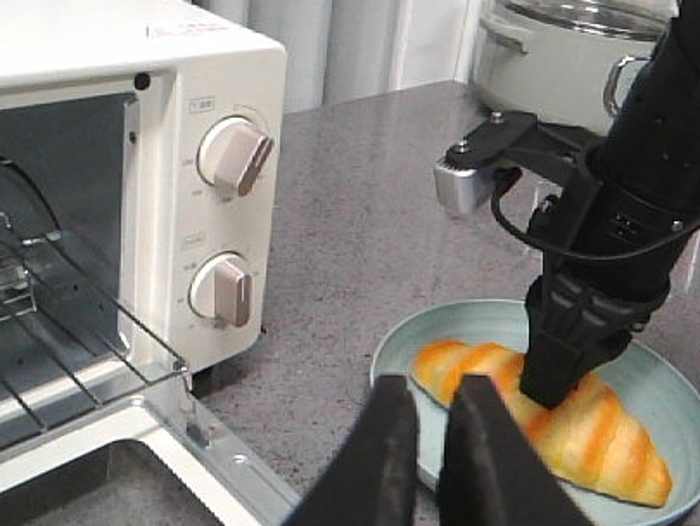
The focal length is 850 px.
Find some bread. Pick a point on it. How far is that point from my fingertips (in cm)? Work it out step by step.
Where the fingertips would meet: at (433, 436), depth ≈ 11.6 cm
Bread: at (591, 443), depth ≈ 44.7 cm
Ahead = object depth - fingertip depth = 44.7 - 11.6 = 33.1 cm
Right of the fingertips ≈ 8.2 cm
Down from the fingertips ≈ 9.8 cm
Total distance = √(ahead² + right² + down²) = √(33.1² + 8.2² + 9.8²) = 35.5 cm
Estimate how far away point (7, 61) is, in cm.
32.0
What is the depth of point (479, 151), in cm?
41.0
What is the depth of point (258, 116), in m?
0.411
